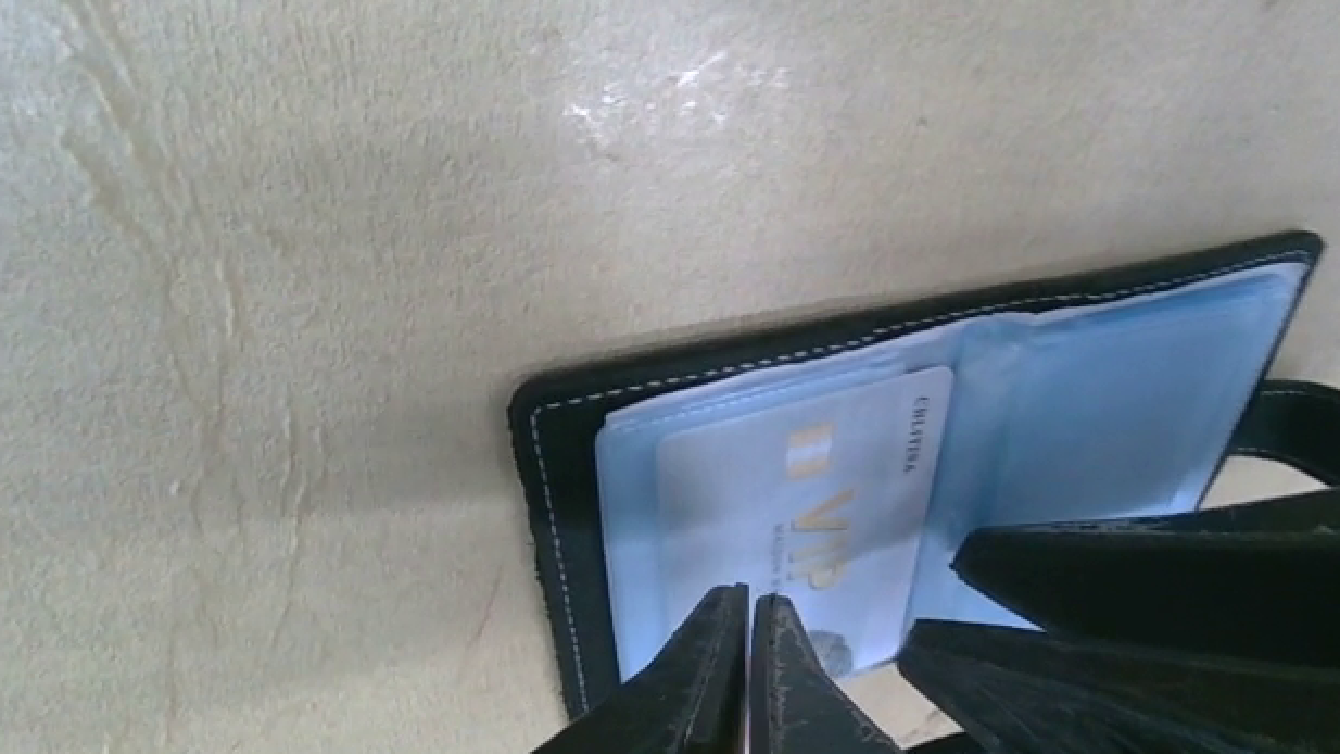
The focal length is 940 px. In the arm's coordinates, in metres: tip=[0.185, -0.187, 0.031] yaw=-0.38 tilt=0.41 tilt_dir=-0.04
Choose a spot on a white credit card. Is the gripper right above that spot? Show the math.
White credit card: pixel (795, 485)
Where the gripper would land: (711, 528)
Gap right in the picture ≈ 0.016 m
Gap up in the picture ≈ 0.003 m
Picture right, in the arm's axes = (cos(yaw), sin(yaw)) = (cos(-0.38), sin(-0.38)) = (0.929, -0.371)
Picture up, in the arm's axes = (-sin(yaw), cos(yaw)) = (0.371, 0.929)
Move = gap right · picture right + gap up · picture up = 0.016 · (0.929, -0.371) + 0.003 · (0.371, 0.929) = (0.016, -0.003) m
Goal = tip + move = (0.185, -0.187) + (0.016, -0.003) = (0.201, -0.190) m
Distance to move = √(0.016² + (-0.003)²) = 0.016 m
Lined up (within 0.02 m)? 0.016 < 0.02, so yes
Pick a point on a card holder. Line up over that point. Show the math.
Card holder: pixel (1102, 366)
Where the gripper would land: (711, 528)
Gap right in the picture ≈ 0.077 m
Gap up in the picture ≈ 0.016 m
Picture right, in the arm's axes = (cos(yaw), sin(yaw)) = (cos(-0.38), sin(-0.38)) = (0.929, -0.371)
Picture up, in the arm's axes = (-sin(yaw), cos(yaw)) = (0.371, 0.929)
Move = gap right · picture right + gap up · picture up = 0.077 · (0.929, -0.371) + 0.016 · (0.371, 0.929) = (0.077, -0.014) m
Goal = tip + move = (0.185, -0.187) + (0.077, -0.014) = (0.262, -0.201) m
Distance to move = √(0.077² + (-0.014)²) = 0.078 m
Already lined up (within 0.02 m)? 0.078 ≥ 0.02, so no
